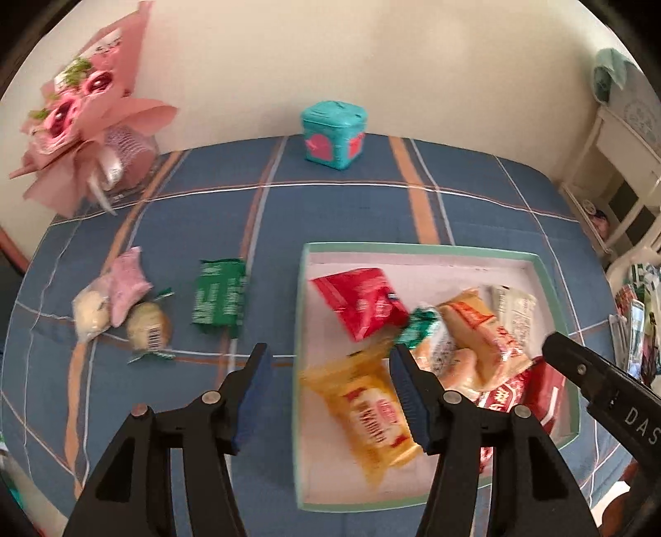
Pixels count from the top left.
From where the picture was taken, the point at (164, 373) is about 20.1 cm away.
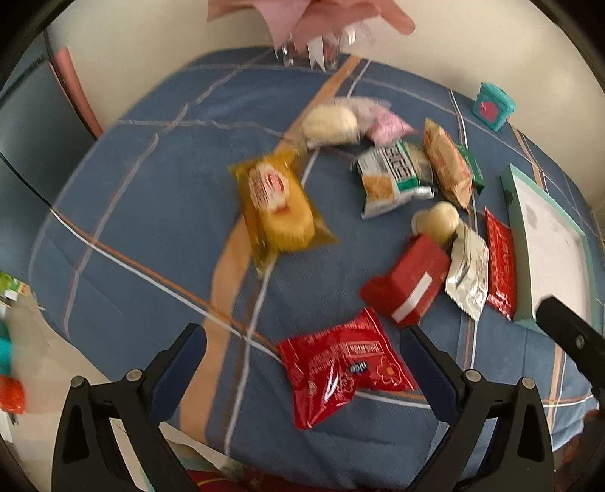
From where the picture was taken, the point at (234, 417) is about 15.4 cm away.
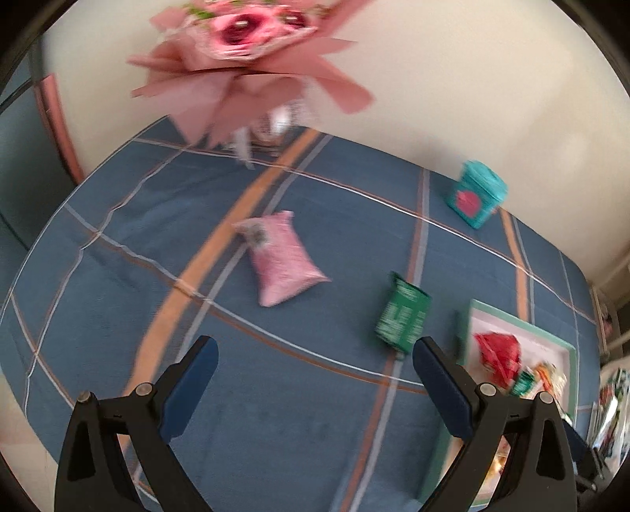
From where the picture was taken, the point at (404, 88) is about 30.9 cm away.
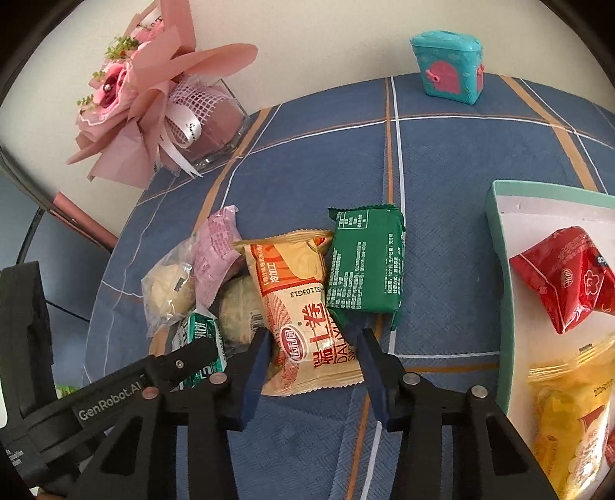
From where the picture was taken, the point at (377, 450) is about 10.3 cm away.
